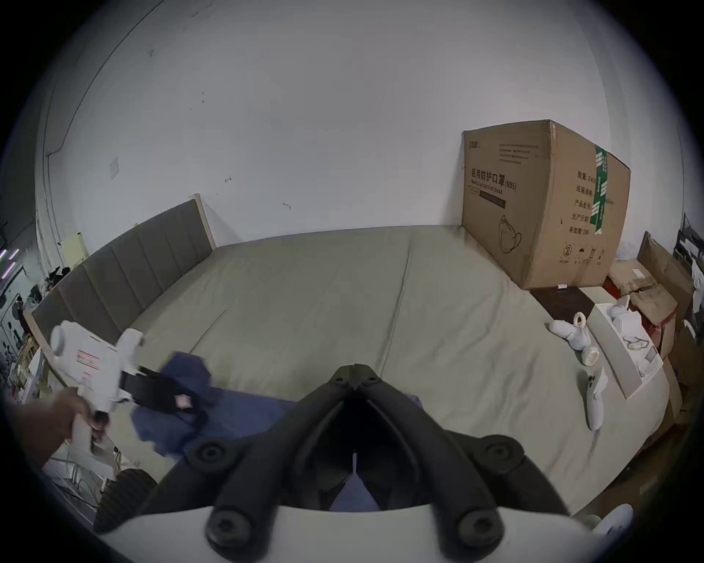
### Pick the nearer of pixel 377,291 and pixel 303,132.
Pixel 377,291

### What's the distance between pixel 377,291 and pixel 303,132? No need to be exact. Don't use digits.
Thirty-four inches

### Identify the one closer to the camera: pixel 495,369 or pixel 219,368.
Pixel 495,369

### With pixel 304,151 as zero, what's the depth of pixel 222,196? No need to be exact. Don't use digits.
Five inches

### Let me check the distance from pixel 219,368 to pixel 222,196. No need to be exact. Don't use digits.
Forty-two inches

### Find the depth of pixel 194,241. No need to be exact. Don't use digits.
Thirty-nine inches

